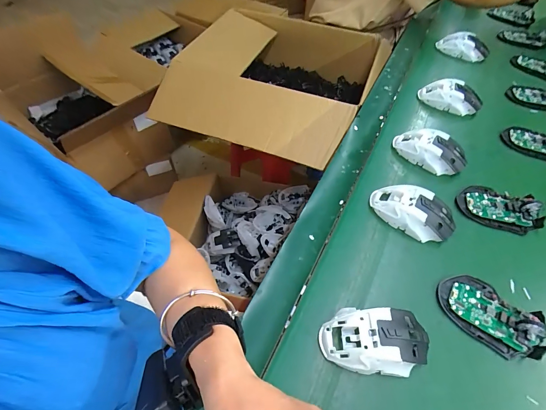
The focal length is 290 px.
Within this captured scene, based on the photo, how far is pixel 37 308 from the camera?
0.191 meters

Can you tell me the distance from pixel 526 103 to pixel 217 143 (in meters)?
1.210

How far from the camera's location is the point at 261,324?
0.338 m

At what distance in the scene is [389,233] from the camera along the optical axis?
41.8 cm

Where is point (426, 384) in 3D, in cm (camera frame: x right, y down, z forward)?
(16.6, 19.4, 31.3)

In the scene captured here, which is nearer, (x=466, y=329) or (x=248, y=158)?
(x=466, y=329)

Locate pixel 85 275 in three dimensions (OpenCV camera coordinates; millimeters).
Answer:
(-141, 53, 218)

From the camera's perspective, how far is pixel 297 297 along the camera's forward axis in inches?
14.35

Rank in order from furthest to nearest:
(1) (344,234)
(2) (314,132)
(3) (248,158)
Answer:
(3) (248,158) → (2) (314,132) → (1) (344,234)

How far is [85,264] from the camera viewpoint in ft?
0.690

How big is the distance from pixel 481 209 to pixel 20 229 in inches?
20.84

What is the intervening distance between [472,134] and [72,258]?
0.636 meters

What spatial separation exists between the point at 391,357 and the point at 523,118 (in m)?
0.581

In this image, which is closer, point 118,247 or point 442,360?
point 118,247

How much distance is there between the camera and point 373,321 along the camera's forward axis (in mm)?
313

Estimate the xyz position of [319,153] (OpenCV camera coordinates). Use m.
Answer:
(0.100, -0.112, 0.627)

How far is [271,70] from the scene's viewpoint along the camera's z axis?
3.418 feet

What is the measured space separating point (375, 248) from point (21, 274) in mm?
377

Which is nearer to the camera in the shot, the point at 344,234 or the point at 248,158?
the point at 344,234

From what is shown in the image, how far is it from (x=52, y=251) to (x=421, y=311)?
378mm

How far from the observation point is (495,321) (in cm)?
34.1

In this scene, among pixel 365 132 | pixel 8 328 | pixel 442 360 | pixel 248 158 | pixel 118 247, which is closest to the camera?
pixel 8 328

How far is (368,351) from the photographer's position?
0.299 metres
